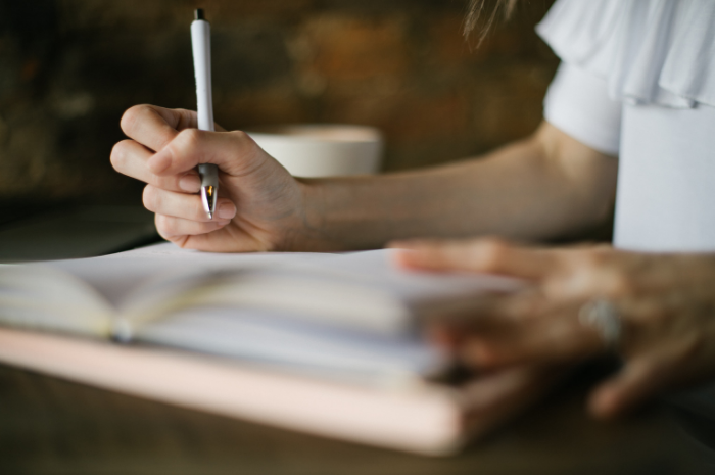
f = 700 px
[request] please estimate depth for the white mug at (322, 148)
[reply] 22.8 inches.
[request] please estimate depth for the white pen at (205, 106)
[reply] 16.8 inches.
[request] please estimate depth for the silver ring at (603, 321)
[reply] 11.6 inches.
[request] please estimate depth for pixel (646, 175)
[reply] 19.4 inches.
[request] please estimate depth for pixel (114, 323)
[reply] 11.9 inches.
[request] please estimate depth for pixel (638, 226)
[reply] 19.8 inches.
